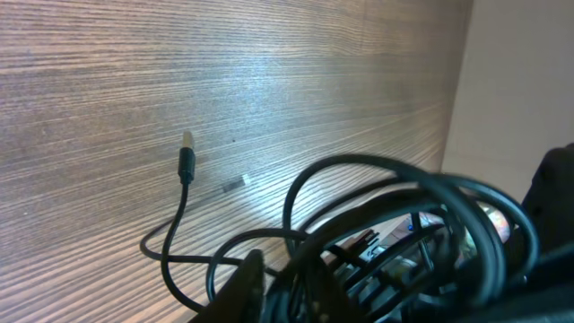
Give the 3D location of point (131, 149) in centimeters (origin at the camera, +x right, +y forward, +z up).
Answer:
(-12.5, 23.2, 1.0)

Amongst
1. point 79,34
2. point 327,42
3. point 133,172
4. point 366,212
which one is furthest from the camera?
point 327,42

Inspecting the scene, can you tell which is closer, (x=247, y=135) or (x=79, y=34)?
(x=79, y=34)

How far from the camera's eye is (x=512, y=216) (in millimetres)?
90

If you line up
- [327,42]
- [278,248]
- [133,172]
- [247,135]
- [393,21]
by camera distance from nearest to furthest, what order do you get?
[133,172]
[247,135]
[327,42]
[278,248]
[393,21]

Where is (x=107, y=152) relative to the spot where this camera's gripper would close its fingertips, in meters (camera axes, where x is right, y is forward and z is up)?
(-0.137, 0.125, 0.042)

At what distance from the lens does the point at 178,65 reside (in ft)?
0.790

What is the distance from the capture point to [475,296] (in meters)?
0.083

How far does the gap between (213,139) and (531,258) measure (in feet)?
0.824

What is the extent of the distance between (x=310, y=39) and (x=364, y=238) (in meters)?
0.391

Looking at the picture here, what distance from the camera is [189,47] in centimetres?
24.4

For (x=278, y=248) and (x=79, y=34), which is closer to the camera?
(x=79, y=34)

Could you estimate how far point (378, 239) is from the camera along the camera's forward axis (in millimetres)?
608

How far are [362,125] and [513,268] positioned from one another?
1.314 feet

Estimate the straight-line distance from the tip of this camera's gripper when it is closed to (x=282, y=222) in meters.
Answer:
0.279

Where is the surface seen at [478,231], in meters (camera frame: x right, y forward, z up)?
(0.054, 0.082, -0.020)

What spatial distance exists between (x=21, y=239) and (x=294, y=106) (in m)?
0.272

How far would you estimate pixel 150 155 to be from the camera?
0.244 meters

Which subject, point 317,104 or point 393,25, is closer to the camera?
point 317,104

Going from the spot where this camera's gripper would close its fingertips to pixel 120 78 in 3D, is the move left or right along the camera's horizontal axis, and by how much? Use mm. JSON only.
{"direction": "left", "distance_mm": 123}

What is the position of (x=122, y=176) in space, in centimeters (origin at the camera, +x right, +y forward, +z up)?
(-13.3, 23.2, -1.1)

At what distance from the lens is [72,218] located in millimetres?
215

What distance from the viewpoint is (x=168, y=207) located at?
0.267m

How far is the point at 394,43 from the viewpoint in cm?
47.5

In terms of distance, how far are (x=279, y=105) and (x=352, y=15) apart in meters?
0.167

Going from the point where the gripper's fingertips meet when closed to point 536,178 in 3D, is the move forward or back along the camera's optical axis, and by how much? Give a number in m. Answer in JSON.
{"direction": "forward", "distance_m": 0.028}

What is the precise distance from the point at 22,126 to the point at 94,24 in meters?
0.081
